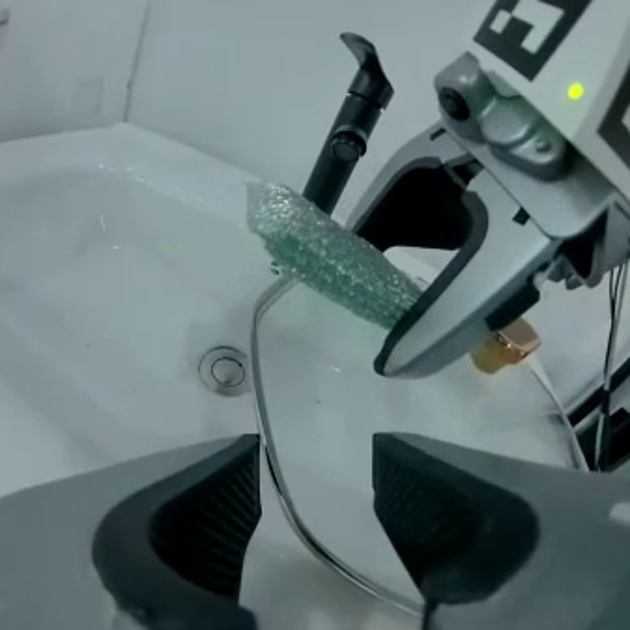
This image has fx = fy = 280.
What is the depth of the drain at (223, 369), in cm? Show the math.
Physical size ≈ 5.4 cm
Opposite edges: (223, 344), (223, 395)
Size in the image = 395 - 344 = 51 px
Depth = focal length * physical size / size in the image = 280 * 5.4 / 51 = 29.6 cm
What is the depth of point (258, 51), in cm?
31.5
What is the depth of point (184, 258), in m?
0.310
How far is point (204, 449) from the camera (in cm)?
7.8
